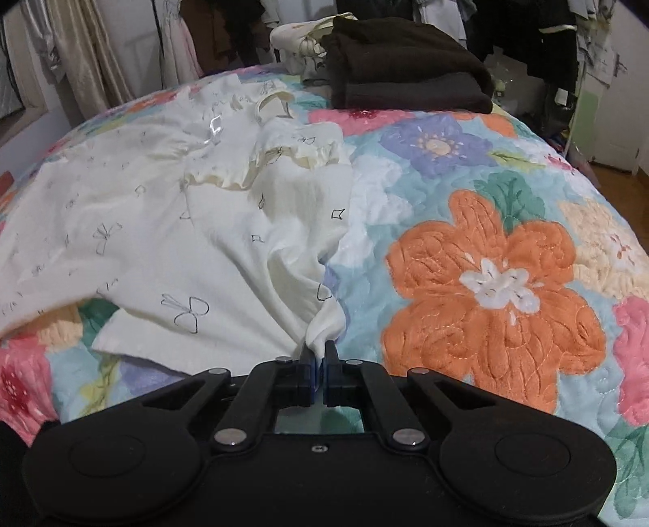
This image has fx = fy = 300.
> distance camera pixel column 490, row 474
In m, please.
About 0.041 m.
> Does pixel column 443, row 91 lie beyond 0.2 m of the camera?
Yep.
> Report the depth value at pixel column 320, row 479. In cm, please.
About 4.7 cm.
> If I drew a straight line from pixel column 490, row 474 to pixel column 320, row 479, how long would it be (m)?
About 0.032 m.
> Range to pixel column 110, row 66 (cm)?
About 99.8 cm.
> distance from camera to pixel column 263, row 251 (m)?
About 0.206 m.
